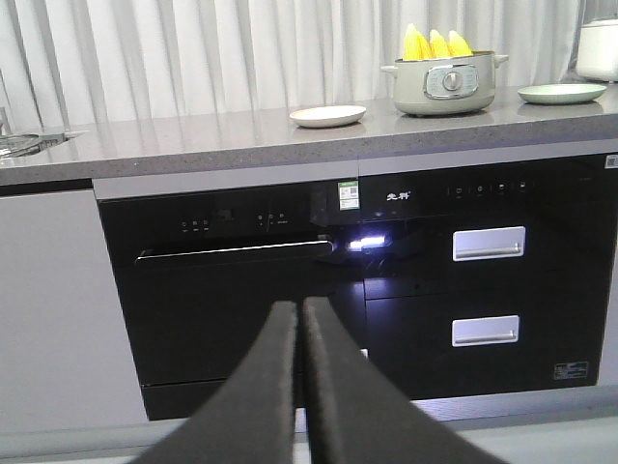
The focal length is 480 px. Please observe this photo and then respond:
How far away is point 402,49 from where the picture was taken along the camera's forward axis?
5.083 feet

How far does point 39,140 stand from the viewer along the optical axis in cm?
135.5

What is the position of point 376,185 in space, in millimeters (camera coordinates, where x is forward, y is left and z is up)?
(1048, -171, 63)

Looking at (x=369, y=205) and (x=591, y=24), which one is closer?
(x=369, y=205)

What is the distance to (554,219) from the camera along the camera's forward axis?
1095 millimetres

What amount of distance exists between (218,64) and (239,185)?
71.8cm

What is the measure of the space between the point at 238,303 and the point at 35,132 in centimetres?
94.5

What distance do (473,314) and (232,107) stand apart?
1.010 metres

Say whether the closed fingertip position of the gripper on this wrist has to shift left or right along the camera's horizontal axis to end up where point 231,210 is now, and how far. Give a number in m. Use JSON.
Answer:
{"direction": "left", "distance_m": 0.147}

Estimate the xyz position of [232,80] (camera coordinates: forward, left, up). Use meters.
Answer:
(1.608, 0.218, 0.445)

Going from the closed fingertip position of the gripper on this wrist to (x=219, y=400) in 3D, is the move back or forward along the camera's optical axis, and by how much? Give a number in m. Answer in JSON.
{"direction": "back", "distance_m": 0.048}

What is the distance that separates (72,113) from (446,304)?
52.38 inches

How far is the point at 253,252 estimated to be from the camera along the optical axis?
1.085 meters

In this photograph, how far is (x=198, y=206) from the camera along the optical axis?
105.5cm

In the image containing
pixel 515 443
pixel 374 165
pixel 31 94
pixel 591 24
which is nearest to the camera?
pixel 374 165

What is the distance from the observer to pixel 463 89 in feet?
3.549

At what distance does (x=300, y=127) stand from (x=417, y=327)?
574mm

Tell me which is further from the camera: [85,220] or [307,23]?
[307,23]

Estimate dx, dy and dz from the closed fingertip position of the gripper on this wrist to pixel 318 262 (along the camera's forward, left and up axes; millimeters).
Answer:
(980, -47, -81)

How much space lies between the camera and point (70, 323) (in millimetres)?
1162

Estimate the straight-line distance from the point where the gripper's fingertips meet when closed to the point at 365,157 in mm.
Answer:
934

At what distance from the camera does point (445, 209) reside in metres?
1.071

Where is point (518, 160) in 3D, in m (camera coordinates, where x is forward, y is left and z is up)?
(1.044, -0.476, 0.115)

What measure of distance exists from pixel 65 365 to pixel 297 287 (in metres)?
0.619

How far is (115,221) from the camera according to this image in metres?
1.069

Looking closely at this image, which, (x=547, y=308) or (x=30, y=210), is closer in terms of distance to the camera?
(x=30, y=210)

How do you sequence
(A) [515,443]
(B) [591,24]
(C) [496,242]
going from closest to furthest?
(C) [496,242]
(A) [515,443]
(B) [591,24]
